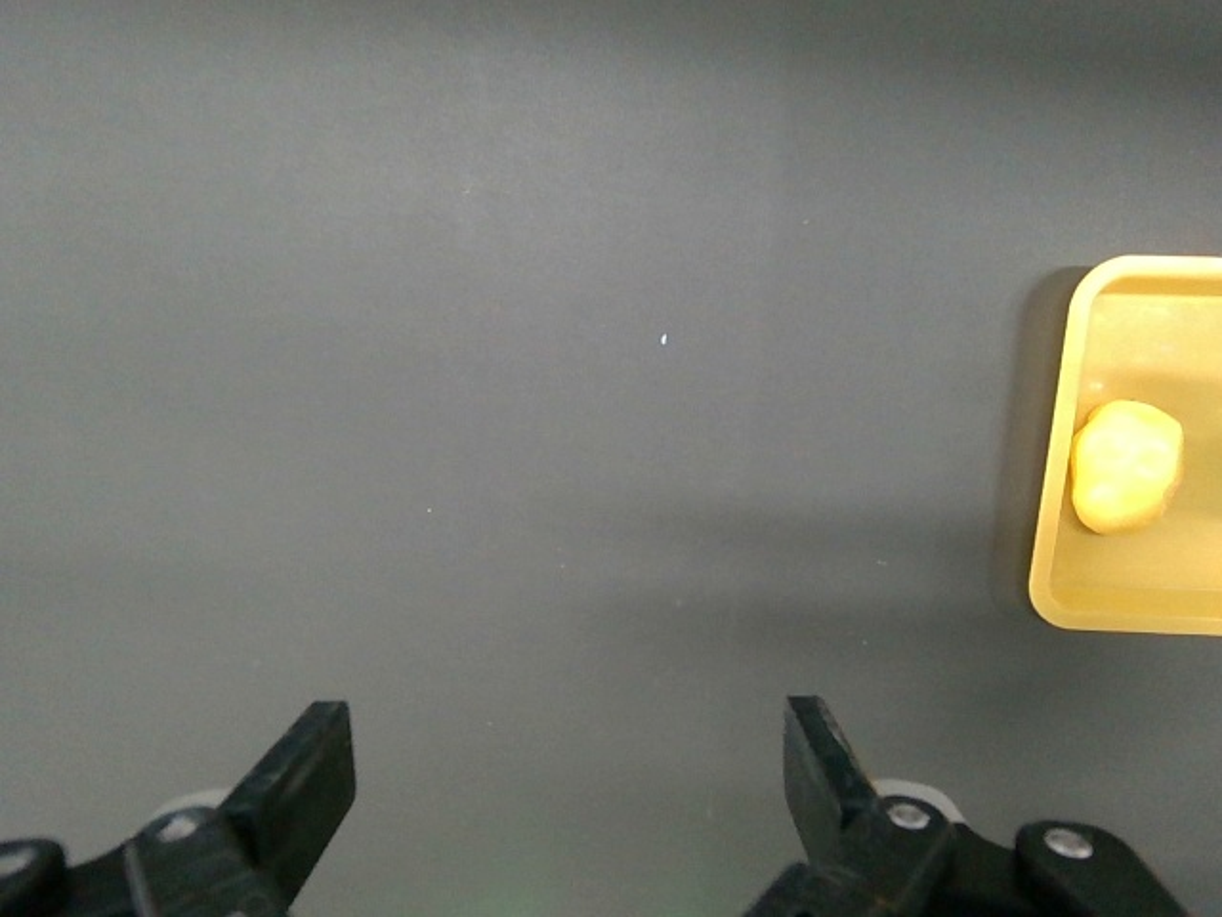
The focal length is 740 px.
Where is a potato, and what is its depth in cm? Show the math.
Position in the image: (1127, 469)
Edges: (1119, 531), (1131, 402)
Size in pixels = √((1131 - 1119)² + (531 - 402)²) = 130 px
Actual size ≈ 8.7 cm
Depth = focal length × actual size / size in pixels = 740 × 8.7 / 130 = 49.5 cm
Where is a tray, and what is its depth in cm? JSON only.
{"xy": [1064, 575], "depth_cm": 55.3}
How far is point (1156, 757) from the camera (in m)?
0.583
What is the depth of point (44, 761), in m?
0.624
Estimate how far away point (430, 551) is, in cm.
57.3
